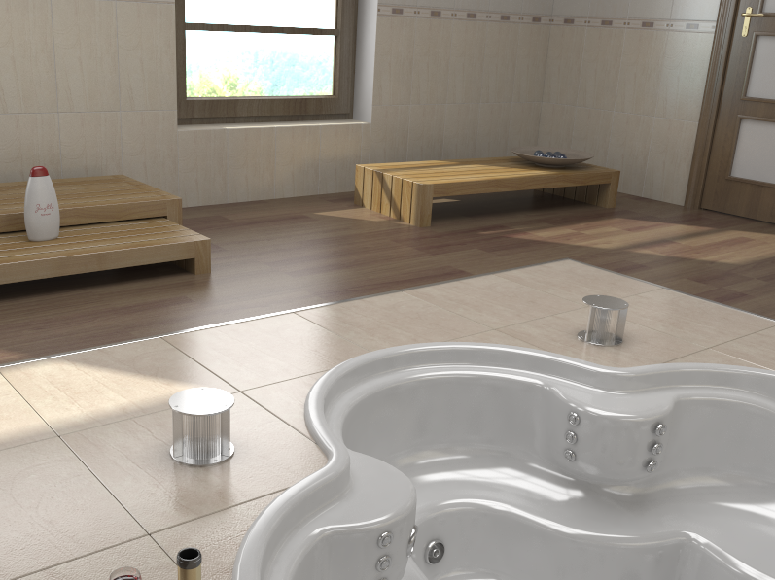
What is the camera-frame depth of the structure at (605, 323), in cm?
289.4
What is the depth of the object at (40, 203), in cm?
320.1
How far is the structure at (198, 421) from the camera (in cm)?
200.9
